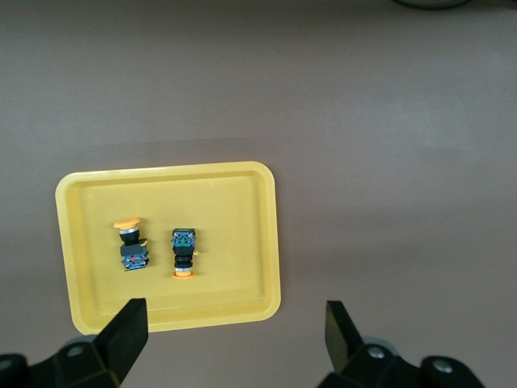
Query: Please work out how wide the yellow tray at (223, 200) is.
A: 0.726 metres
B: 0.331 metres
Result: B: 0.331 metres
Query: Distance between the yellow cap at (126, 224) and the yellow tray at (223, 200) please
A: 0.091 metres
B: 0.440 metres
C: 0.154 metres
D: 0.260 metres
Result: C: 0.154 metres
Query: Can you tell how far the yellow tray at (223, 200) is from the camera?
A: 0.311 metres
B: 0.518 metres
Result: B: 0.518 metres
